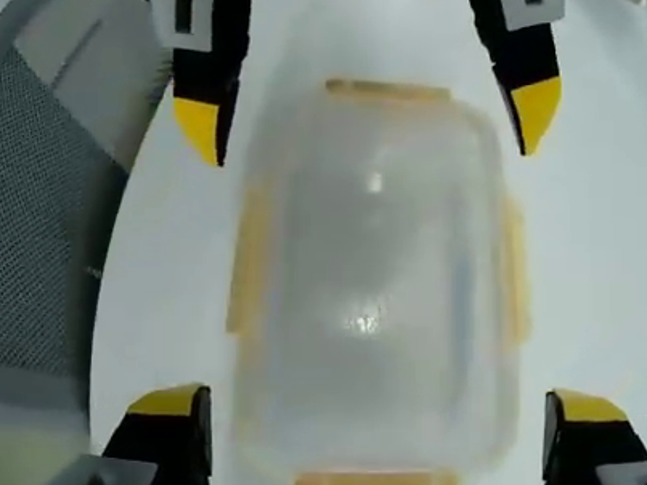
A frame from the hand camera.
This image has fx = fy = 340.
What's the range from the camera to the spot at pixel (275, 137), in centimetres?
It's about 23.5 cm away.
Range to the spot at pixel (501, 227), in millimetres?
200 mm from the camera.
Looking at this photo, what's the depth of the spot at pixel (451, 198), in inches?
Roughly 8.2 in.
